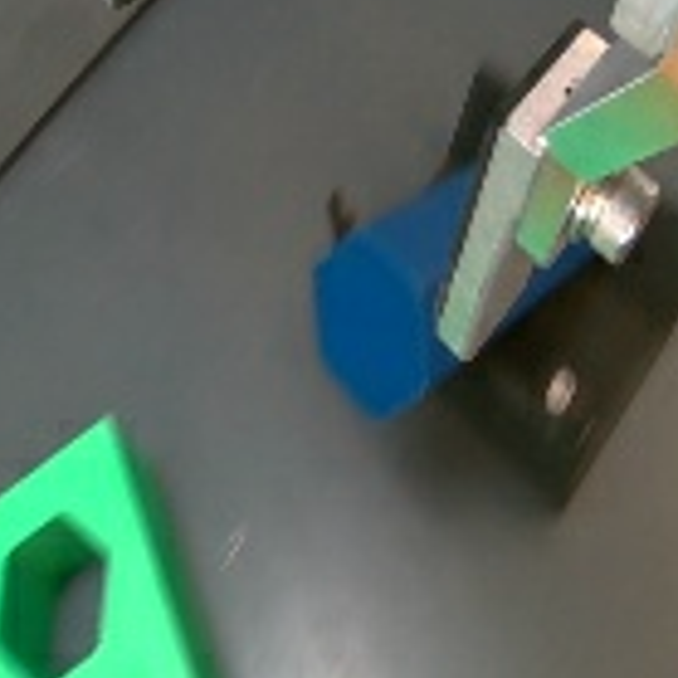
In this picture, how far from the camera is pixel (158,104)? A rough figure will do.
17 inches
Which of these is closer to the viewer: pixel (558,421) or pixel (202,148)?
pixel (558,421)
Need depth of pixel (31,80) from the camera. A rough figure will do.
17 inches
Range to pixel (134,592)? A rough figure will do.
12 inches
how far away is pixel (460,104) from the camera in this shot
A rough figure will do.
16 inches
